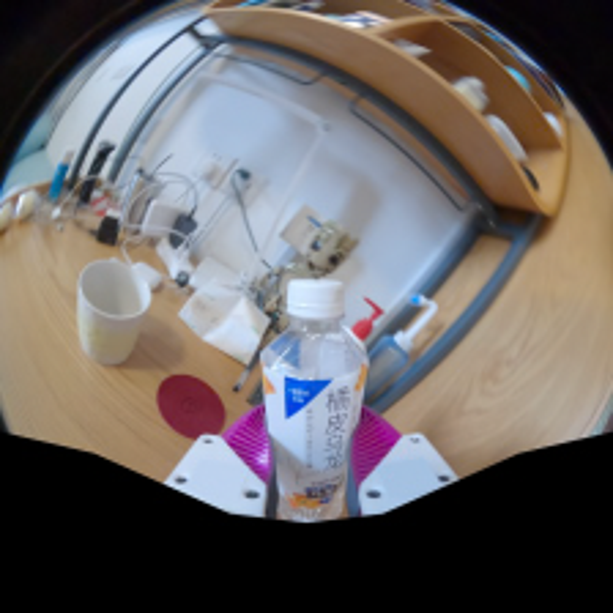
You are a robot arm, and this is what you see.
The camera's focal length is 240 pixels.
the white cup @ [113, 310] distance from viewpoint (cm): 22
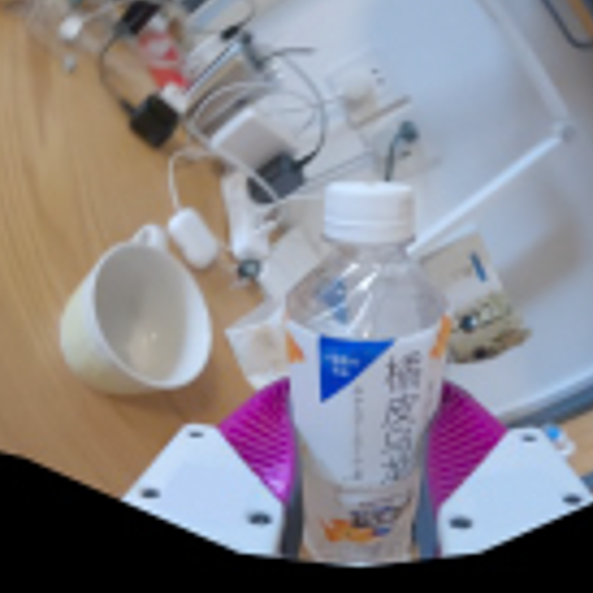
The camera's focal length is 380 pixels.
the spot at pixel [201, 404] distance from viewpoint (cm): 31
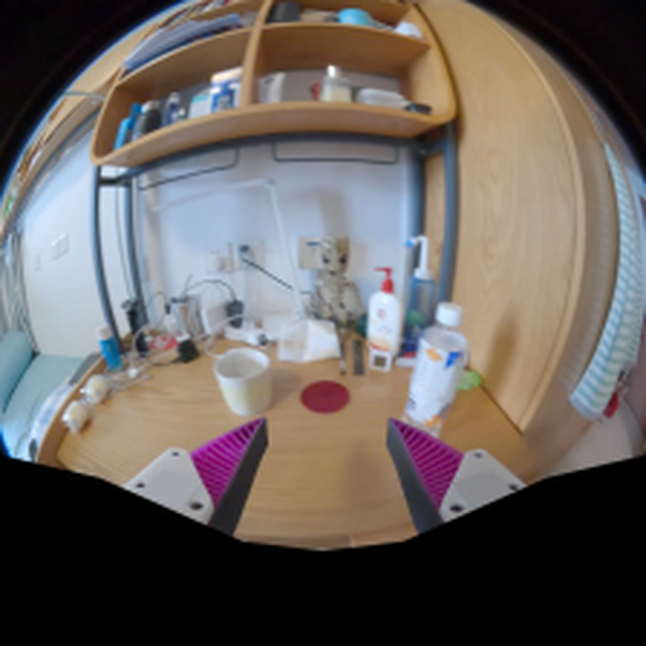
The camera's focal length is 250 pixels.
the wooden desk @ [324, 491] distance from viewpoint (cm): 26
